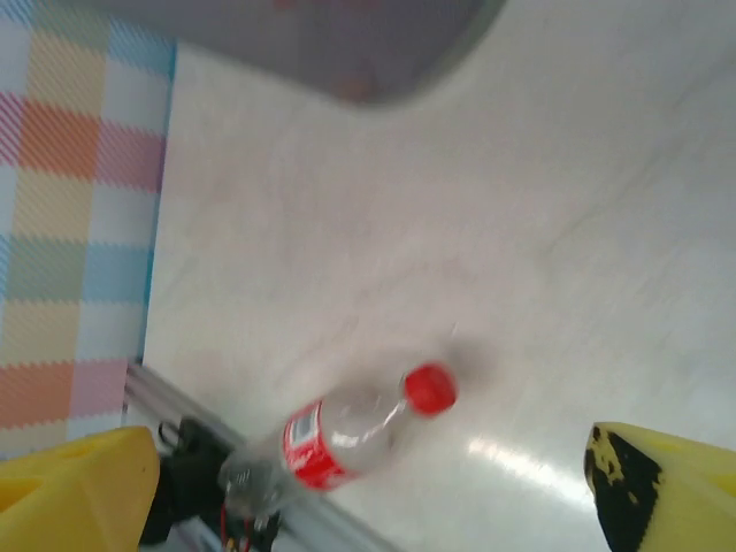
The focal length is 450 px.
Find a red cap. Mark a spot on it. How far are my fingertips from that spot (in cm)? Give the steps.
Where the fingertips would meet: pixel (369, 447), depth ≈ 9.3 cm
Red cap: pixel (430, 390), depth ≈ 26.1 cm
Forward = object depth - fingertip depth = 26.1 - 9.3 = 16.8 cm
Right of the fingertips ≈ 3.8 cm
Down from the fingertips ≈ 3.0 cm
Straight-line distance = √(forward² + right² + down²) = √(16.8² + 3.8² + 3.0²) = 17.5 cm
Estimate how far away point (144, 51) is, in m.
0.66
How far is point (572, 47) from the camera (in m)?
0.25
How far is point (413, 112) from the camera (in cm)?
32.9
